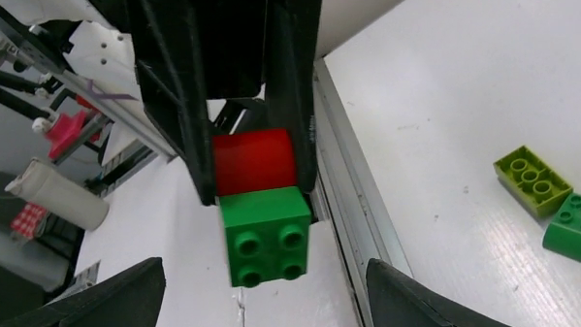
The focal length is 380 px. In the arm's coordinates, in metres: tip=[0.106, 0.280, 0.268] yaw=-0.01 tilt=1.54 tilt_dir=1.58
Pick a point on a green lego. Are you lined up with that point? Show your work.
Green lego: pixel (265, 222)
Where the gripper would land if lowered vertically: (264, 266)
Offset right in the image ≈ 0.015 m
Offset up in the image ≈ 0.002 m
Image right, in the arm's axes = (cos(yaw), sin(yaw)) = (cos(-0.01), sin(-0.01)) = (1.000, -0.010)
Image up, in the arm's axes = (-sin(yaw), cos(yaw)) = (0.010, 1.000)
Move = offset right · image right + offset up · image up = 0.015 · (1.000, -0.010) + 0.002 · (0.010, 1.000) = (0.015, 0.002) m
New position = tip + move = (0.106, 0.280) + (0.015, 0.002) = (0.121, 0.282) m
Length of the move = √(0.015² + 0.002²) = 0.015 m
Lined up (within 0.02 m)? 0.015 < 0.02, so yes
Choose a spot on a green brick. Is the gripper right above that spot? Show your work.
Green brick: pixel (563, 237)
Where the gripper would land if lowered vertically: (264, 266)
Offset right in the image ≈ 0.124 m
Offset up in the image ≈ 0.099 m
Image right, in the arm's axes = (cos(yaw), sin(yaw)) = (cos(-0.01), sin(-0.01)) = (1.000, -0.010)
Image up, in the arm's axes = (-sin(yaw), cos(yaw)) = (0.010, 1.000)
Move = offset right · image right + offset up · image up = 0.124 · (1.000, -0.010) + 0.099 · (0.010, 1.000) = (0.125, 0.098) m
New position = tip + move = (0.106, 0.280) + (0.125, 0.098) = (0.231, 0.378) m
Length of the move = √(0.125² + 0.098²) = 0.159 m
Lined up (within 0.02 m)? 0.159 ≥ 0.02, so no
